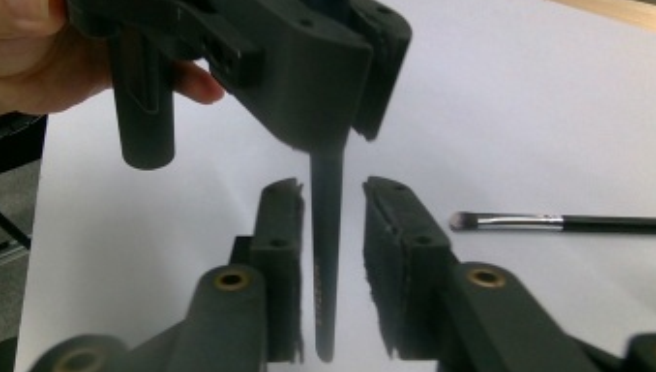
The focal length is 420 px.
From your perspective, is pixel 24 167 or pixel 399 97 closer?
pixel 399 97

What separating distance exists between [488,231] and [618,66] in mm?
204

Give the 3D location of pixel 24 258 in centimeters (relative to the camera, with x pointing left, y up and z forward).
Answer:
(89.8, -21.5, 116.8)

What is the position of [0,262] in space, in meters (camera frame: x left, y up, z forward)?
(0.968, -0.227, 1.163)

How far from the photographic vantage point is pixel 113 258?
0.799 ft

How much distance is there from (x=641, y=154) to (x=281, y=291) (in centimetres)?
26.9

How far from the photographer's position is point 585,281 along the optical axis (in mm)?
201

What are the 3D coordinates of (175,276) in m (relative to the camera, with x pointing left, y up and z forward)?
(0.086, -0.050, 0.229)

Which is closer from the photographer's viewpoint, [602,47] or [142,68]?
[142,68]

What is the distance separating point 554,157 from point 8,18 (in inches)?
10.83

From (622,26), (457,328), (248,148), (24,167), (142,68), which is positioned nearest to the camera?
(457,328)

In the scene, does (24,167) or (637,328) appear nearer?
(637,328)

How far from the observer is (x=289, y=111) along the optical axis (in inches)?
2.94

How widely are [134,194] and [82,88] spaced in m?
0.125

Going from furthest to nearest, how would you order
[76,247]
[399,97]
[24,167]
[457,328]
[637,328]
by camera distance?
[24,167] > [399,97] > [76,247] > [637,328] > [457,328]

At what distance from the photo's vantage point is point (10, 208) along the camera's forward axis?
134.5 cm

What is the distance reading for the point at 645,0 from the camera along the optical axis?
1.380 metres

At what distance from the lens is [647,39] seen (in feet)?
1.168

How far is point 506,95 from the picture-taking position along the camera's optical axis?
0.323 metres

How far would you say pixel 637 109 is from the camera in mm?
292

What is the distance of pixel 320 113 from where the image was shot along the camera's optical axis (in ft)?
0.237

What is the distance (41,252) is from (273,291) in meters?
0.253

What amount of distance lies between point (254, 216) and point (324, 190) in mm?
175
